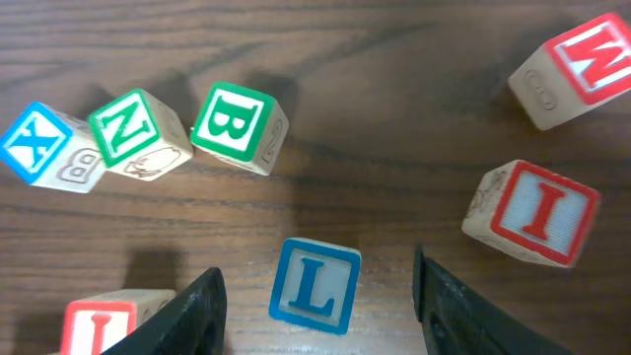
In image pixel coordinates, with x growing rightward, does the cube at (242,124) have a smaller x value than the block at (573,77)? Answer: Yes.
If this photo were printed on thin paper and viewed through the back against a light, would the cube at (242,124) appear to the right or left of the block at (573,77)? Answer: Right.
